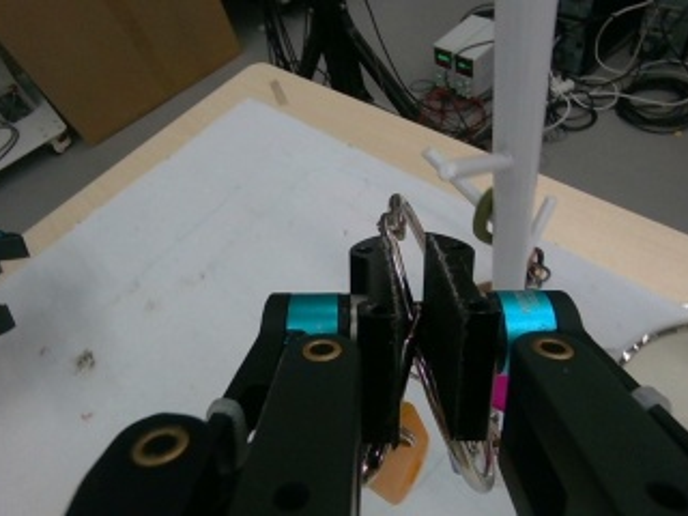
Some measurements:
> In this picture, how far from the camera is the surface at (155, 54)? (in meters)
Around 1.804 m.
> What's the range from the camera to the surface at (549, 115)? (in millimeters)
1373 mm.
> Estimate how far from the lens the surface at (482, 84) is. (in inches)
57.4 in.
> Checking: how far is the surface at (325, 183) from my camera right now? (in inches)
I'd estimate 19.4 in.
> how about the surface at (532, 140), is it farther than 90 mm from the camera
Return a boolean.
True
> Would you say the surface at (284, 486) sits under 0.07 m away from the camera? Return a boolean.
True
